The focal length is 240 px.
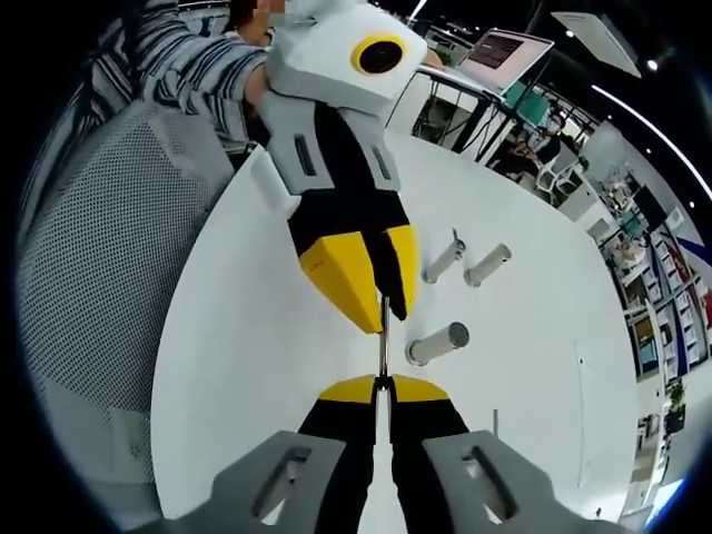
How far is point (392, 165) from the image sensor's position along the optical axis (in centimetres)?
13.2

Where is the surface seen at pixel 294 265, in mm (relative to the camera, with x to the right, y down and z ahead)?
(-71, -6, 214)

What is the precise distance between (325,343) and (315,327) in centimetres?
1.6

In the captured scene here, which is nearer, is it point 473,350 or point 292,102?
point 292,102

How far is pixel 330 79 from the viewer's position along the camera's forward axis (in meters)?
0.09

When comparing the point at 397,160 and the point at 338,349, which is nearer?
the point at 338,349

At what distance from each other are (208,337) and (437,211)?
0.32 metres

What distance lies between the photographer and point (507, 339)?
245 mm

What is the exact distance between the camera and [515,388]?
213 mm

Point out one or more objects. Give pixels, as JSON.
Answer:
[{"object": "cotter", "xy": [382, 335]}]

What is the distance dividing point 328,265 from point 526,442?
304mm

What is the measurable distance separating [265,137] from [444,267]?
192mm

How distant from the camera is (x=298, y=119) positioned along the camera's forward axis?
0.09m

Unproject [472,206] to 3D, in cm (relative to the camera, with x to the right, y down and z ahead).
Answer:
(17.4, -11.2, 36.6)

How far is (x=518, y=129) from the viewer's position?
1661 mm

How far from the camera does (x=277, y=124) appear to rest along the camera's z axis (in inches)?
3.40

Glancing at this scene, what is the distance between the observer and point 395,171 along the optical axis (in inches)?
5.19

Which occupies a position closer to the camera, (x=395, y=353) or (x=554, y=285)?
(x=395, y=353)
